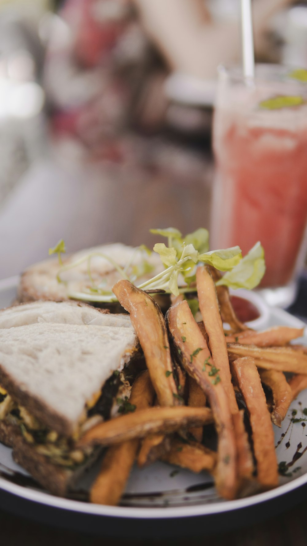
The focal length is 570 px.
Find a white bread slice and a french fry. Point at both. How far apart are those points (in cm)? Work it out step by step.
White bread slice: at (79, 274), depth ~ 31.6 cm
French fry: at (222, 359), depth ~ 24.0 cm
Offset in the image plane ~ 7.9 cm
Depth offset = 31.6 - 24.0 = 7.6 cm
Distance = sqrt(offset in the image plane**2 + depth offset**2) = sqrt(7.9**2 + 7.6**2) = 11.0 cm
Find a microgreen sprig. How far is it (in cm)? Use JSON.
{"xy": [173, 265], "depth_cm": 26.6}
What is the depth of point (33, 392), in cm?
21.6
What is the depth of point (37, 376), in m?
0.224
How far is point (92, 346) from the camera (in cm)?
23.7
